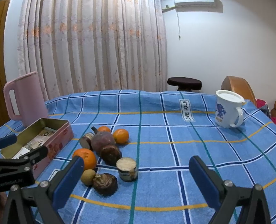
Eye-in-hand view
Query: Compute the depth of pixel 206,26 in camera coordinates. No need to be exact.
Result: Roughly 1806 millimetres.
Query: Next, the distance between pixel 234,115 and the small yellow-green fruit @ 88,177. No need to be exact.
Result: Roughly 401 millimetres.
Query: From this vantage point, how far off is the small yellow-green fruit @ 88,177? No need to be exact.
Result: Roughly 173 millimetres.
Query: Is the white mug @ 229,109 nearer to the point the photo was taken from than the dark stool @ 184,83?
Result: Yes.
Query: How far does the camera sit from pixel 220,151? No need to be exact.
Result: Roughly 230 millimetres.
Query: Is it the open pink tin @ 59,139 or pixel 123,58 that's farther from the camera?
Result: Pixel 123,58.
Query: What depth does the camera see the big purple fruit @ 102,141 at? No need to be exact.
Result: Roughly 234 millimetres.
